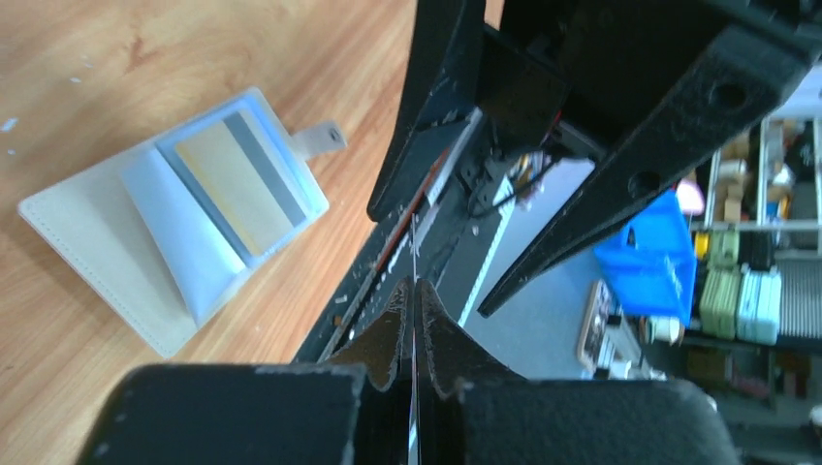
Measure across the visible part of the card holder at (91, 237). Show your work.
Real size ~ 15.4 cm
Opposite edges: (90, 285), (274, 112)
Size in the image = sqrt((274 - 90)**2 + (285 - 112)**2) = 253 px
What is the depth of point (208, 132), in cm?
25.9
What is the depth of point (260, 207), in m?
0.283
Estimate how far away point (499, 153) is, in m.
0.497
